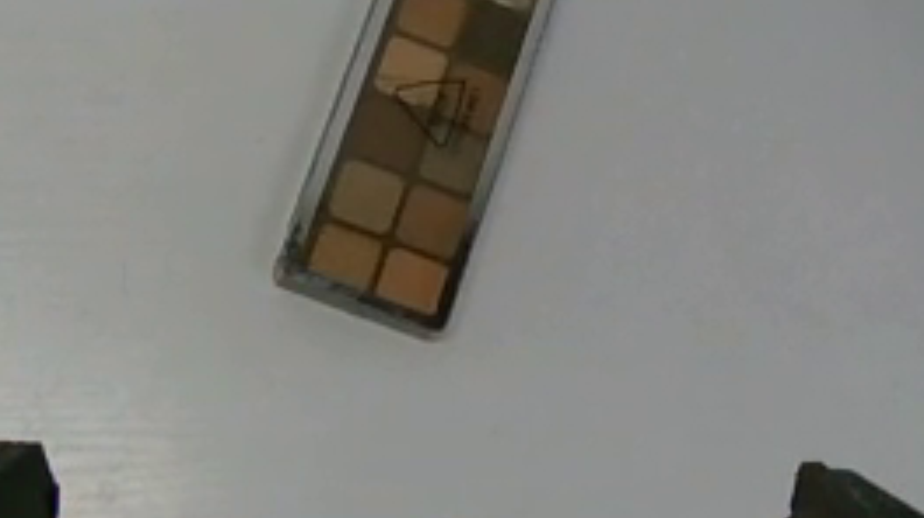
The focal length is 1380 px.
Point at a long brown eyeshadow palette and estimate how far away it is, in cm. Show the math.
Position in the image: (414, 141)
Edge pixels: (344, 88), (502, 146)
Span in pixels = √((502 − 344)² + (146 − 88)²) = 168 px
Actual span ≈ 5.0 cm
Depth = focal length × actual span / span in pixels = 1380 × 5.0 / 168 = 41.1 cm
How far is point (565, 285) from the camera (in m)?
0.414
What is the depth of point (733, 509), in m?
0.415
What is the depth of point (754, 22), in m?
0.446
